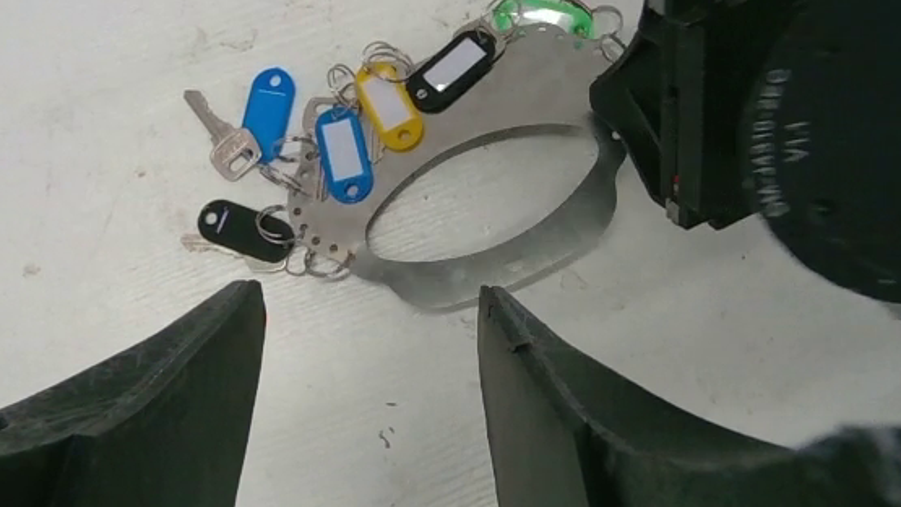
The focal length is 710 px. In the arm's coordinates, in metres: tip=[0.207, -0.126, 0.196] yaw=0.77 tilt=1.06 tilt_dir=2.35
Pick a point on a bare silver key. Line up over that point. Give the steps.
Bare silver key: at (236, 155)
Spot straight below the gripper: (394, 323)
Error right in the picture ~ -0.078 m
Error up in the picture ~ 0.082 m
Picture right, in the arm's axes = (cos(yaw), sin(yaw)) = (cos(0.77), sin(0.77)) = (0.718, 0.696)
Picture up, in the arm's axes = (-sin(yaw), cos(yaw)) = (-0.696, 0.718)
Move = error right * picture right + error up * picture up = -0.078 * (0.718, 0.696) + 0.082 * (-0.696, 0.718) = (-0.113, 0.005) m
Goal = tip + move = (0.207, -0.126) + (-0.113, 0.005) = (0.094, -0.121) m
Distance to move = sqrt((-0.113)**2 + 0.005**2) = 0.113 m
Lined up to begin with (within 0.02 m)? 0.113 >= 0.02, so no
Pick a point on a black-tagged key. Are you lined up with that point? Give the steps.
Black-tagged key: at (226, 223)
Spot straight below the gripper: (394, 323)
Error right in the picture ~ -0.082 m
Error up in the picture ~ 0.048 m
Picture right, in the arm's axes = (cos(yaw), sin(yaw)) = (cos(0.77), sin(0.77)) = (0.718, 0.696)
Picture up, in the arm's axes = (-sin(yaw), cos(yaw)) = (-0.696, 0.718)
Move = error right * picture right + error up * picture up = -0.082 * (0.718, 0.696) + 0.048 * (-0.696, 0.718) = (-0.092, -0.023) m
Goal = tip + move = (0.207, -0.126) + (-0.092, -0.023) = (0.115, -0.149) m
Distance to move = sqrt((-0.092)**2 + (-0.023)**2) = 0.095 m
Lined up (within 0.02 m)? 0.095 >= 0.02, so no
